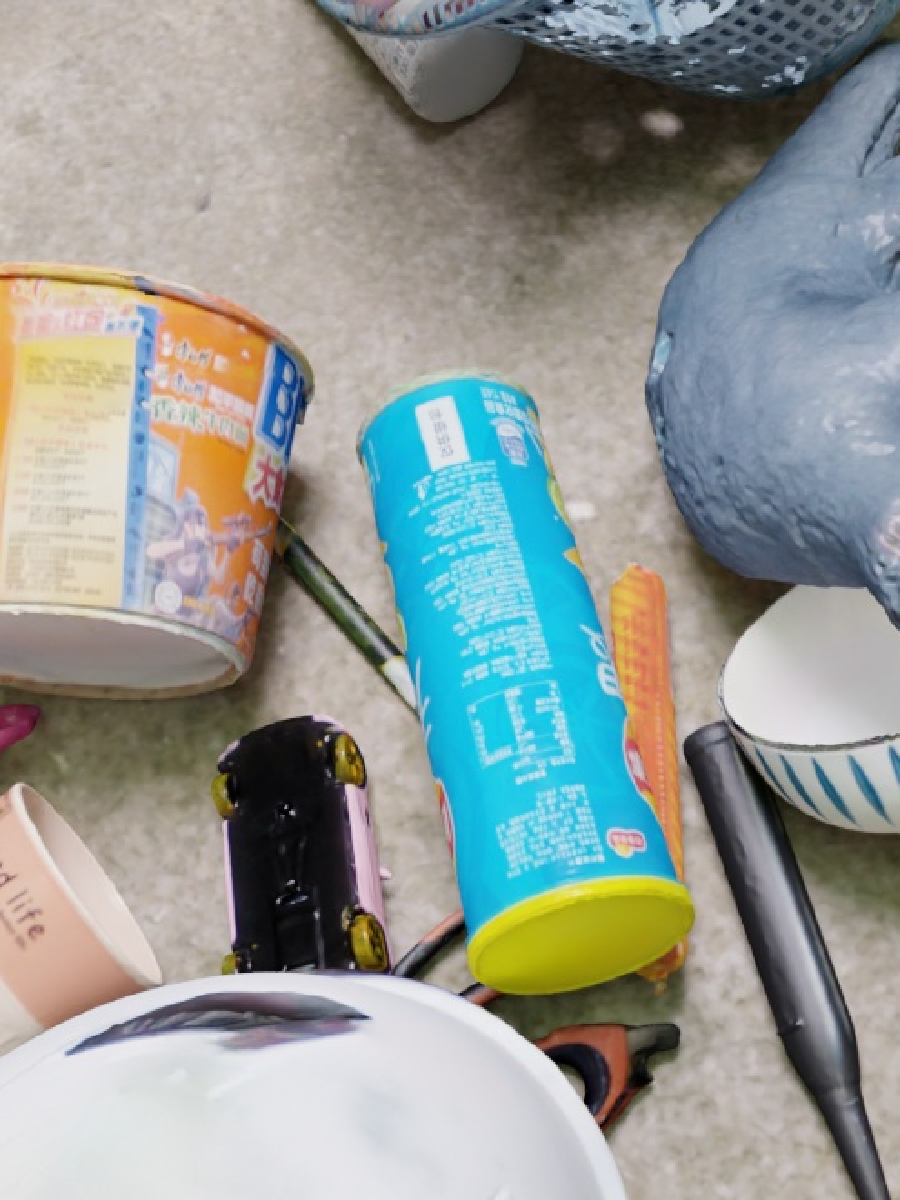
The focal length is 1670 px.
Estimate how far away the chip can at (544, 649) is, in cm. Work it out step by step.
Edges: (414, 384), (600, 985)
Actual size parallel to the image plane ≈ 21.2 cm
Size in pixels = √((600 - 414)² + (985 - 384)²) = 629 px
Depth = focal length · actual size / size in pixels = 1670 · 21.2 / 629 = 56.3 cm
